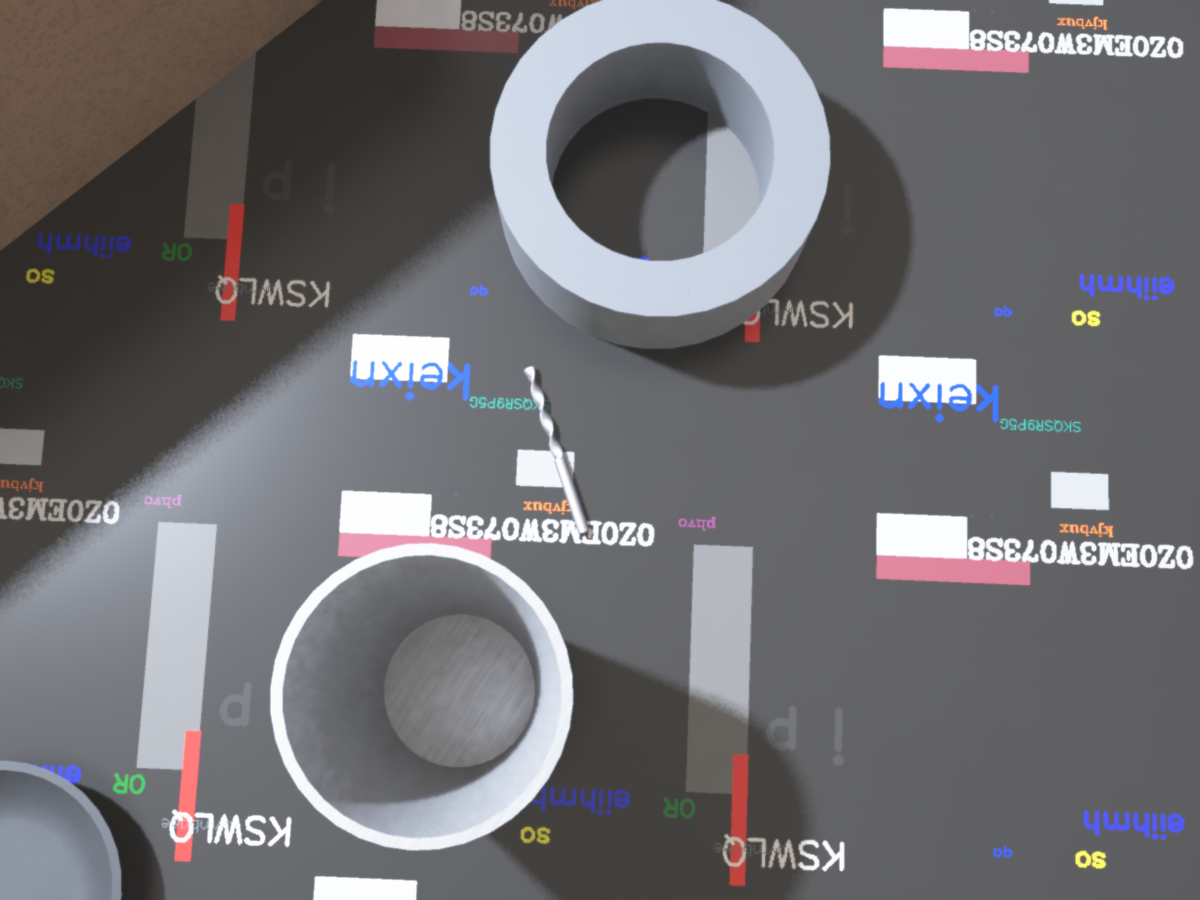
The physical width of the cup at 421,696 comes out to 8.2 centimeters.
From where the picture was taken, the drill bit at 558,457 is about 51.1 centimeters away.
